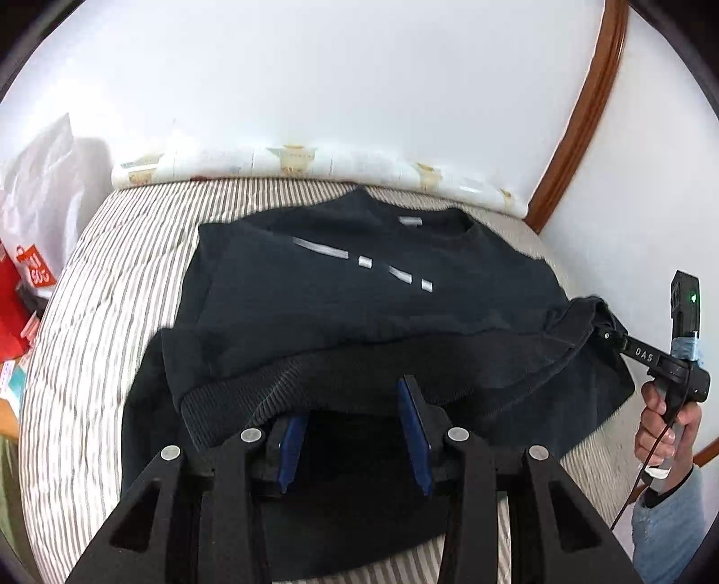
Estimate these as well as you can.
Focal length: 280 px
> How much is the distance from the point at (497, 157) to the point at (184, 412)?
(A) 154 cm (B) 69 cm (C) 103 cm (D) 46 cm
(B) 69 cm
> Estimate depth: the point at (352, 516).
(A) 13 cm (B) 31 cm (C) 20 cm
(A) 13 cm
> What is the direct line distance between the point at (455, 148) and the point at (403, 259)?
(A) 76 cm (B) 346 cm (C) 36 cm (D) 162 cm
(C) 36 cm
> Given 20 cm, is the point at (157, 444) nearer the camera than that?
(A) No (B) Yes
(B) Yes
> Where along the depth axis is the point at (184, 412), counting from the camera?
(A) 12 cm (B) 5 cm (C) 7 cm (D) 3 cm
(A) 12 cm
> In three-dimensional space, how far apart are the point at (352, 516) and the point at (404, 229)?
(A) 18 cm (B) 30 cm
(B) 30 cm
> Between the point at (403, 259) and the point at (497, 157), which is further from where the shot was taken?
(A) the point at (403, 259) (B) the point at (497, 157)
(B) the point at (497, 157)
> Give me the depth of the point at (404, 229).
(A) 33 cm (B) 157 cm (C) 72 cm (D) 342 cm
(A) 33 cm
